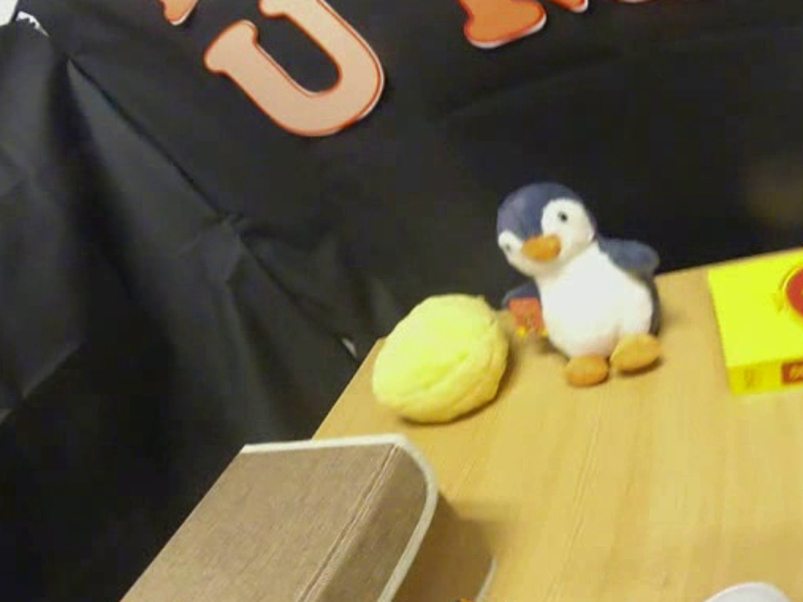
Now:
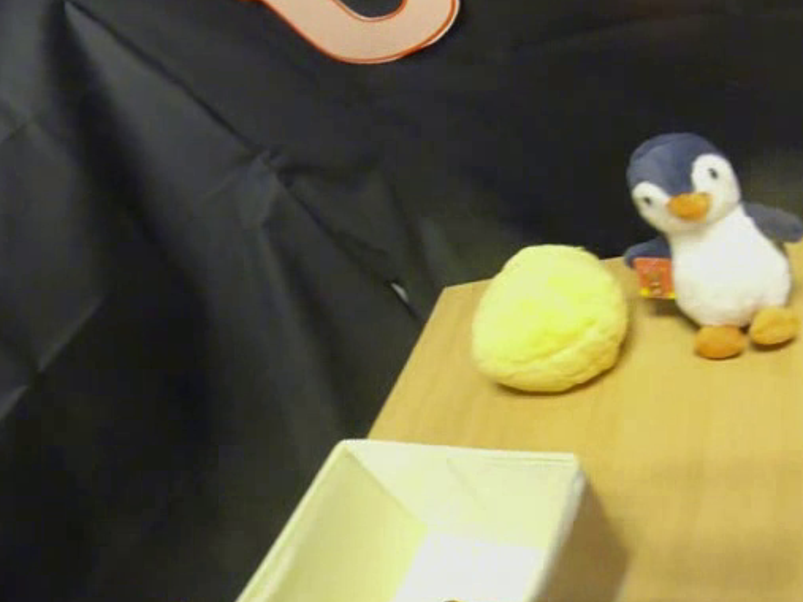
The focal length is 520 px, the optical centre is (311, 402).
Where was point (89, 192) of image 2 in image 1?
[77, 244]
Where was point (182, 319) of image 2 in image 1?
[151, 361]
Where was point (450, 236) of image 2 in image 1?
[394, 293]
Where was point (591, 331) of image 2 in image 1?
[463, 364]
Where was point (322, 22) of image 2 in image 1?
[276, 97]
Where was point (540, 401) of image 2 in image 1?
[431, 430]
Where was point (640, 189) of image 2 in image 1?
[502, 237]
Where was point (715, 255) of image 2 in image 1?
[572, 292]
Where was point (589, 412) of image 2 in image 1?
[471, 439]
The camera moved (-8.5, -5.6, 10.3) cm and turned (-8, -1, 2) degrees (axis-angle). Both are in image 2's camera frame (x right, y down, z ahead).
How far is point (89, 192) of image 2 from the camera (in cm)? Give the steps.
Same point in image 1: (77, 244)
Lens distortion: too large to triangulate
Estimated depth ≈ 82.2 cm
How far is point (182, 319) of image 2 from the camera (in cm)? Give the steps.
Same point in image 1: (151, 361)
Lens distortion: too large to triangulate
Estimated depth ≈ 94.4 cm
